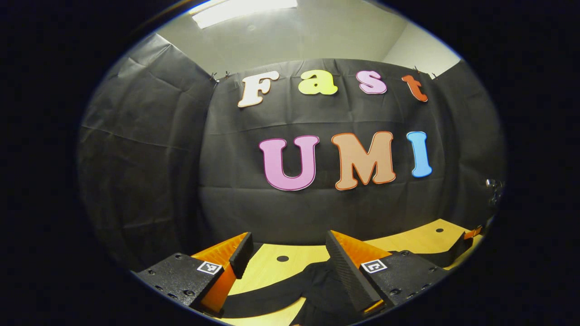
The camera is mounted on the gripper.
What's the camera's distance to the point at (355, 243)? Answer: 10.3 centimeters from the camera.
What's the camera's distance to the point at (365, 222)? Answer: 58.1 centimeters from the camera.
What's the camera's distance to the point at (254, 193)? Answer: 68.6 centimeters from the camera.
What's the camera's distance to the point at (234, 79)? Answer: 87.9 centimeters from the camera.
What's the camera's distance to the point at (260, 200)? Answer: 67.7 centimeters from the camera.
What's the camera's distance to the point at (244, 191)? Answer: 69.8 centimeters from the camera.
